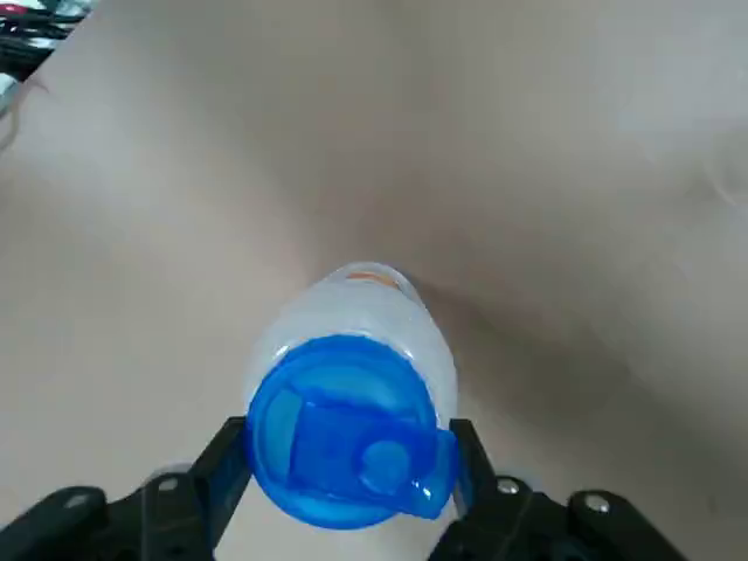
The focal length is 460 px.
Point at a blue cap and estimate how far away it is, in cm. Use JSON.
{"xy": [348, 450], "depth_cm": 13.6}
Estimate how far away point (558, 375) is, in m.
0.40
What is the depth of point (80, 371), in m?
0.40
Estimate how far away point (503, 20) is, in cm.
36.5
